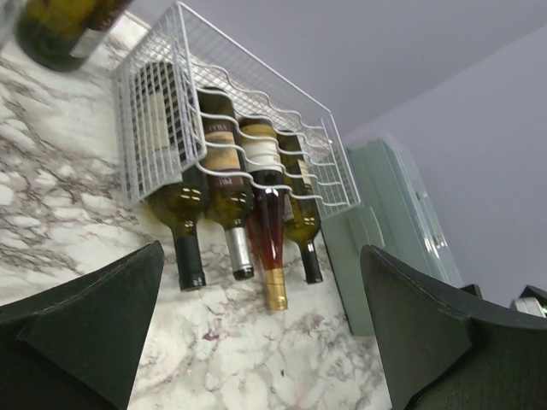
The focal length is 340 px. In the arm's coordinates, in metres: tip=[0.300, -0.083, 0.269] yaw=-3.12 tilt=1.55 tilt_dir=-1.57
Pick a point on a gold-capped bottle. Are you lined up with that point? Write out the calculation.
Gold-capped bottle: at (261, 151)
Where the gripper would land if lowered vertically: (39, 353)
Offset right in the image ≈ 0.171 m
Offset up in the image ≈ 0.334 m
Image right, in the arm's axes = (cos(yaw), sin(yaw)) = (cos(-3.12), sin(-3.12)) = (-1.000, -0.022)
Image up, in the arm's axes = (-sin(yaw), cos(yaw)) = (0.022, -1.000)
Move = offset right × image right + offset up × image up = 0.171 × (-1.000, -0.022) + 0.334 × (0.022, -1.000) = (-0.164, -0.338) m
Goal = tip + move = (0.300, -0.083) + (-0.164, -0.338) = (0.136, -0.421) m
Distance to move = √((-0.164)² + (-0.338)²) = 0.376 m
Lined up (within 0.02 m)? 0.376 ≥ 0.02, so no
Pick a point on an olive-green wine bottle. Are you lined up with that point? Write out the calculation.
Olive-green wine bottle: at (231, 200)
Where the gripper would land if lowered vertically: (39, 353)
Offset right in the image ≈ 0.132 m
Offset up in the image ≈ 0.214 m
Image right, in the arm's axes = (cos(yaw), sin(yaw)) = (cos(-3.12), sin(-3.12)) = (-1.000, -0.022)
Image up, in the arm's axes = (-sin(yaw), cos(yaw)) = (0.022, -1.000)
Move = offset right × image right + offset up × image up = 0.132 × (-1.000, -0.022) + 0.214 × (0.022, -1.000) = (-0.127, -0.217) m
Goal = tip + move = (0.300, -0.083) + (-0.127, -0.217) = (0.173, -0.300) m
Distance to move = √((-0.127)² + (-0.217)²) = 0.251 m
Lined up (within 0.02 m)? 0.251 ≥ 0.02, so no
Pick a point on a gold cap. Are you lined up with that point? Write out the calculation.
Gold cap: at (276, 294)
Where the gripper would land if lowered vertically: (39, 353)
Offset right in the image ≈ 0.272 m
Offset up in the image ≈ 0.137 m
Image right, in the arm's axes = (cos(yaw), sin(yaw)) = (cos(-3.12), sin(-3.12)) = (-1.000, -0.022)
Image up, in the arm's axes = (-sin(yaw), cos(yaw)) = (0.022, -1.000)
Move = offset right × image right + offset up × image up = 0.272 × (-1.000, -0.022) + 0.137 × (0.022, -1.000) = (-0.269, -0.143) m
Goal = tip + move = (0.300, -0.083) + (-0.269, -0.143) = (0.031, -0.226) m
Distance to move = √((-0.269)² + (-0.143)²) = 0.305 m
Lined up (within 0.02 m)? 0.305 ≥ 0.02, so no
